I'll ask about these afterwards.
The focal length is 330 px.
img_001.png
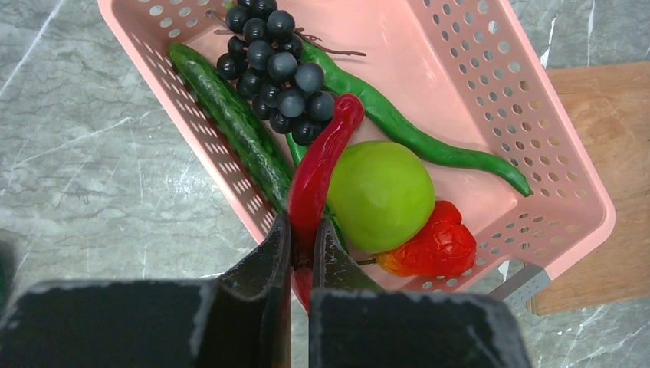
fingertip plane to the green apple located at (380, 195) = 2 inches
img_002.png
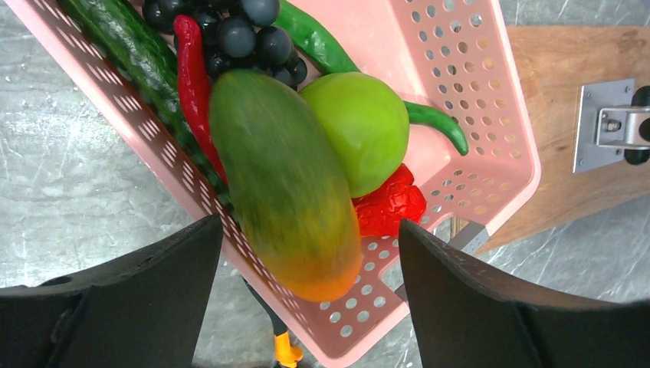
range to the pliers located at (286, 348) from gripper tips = 7 inches
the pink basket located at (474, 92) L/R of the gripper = Right
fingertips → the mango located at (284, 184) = 1 inch
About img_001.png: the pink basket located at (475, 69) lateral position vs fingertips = Right: 5 inches
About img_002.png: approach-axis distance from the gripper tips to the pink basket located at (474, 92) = 5 inches
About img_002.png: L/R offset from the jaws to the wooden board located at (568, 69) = Right: 10 inches
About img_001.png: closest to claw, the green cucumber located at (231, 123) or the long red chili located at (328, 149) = The long red chili
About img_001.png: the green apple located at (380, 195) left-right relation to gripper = Right
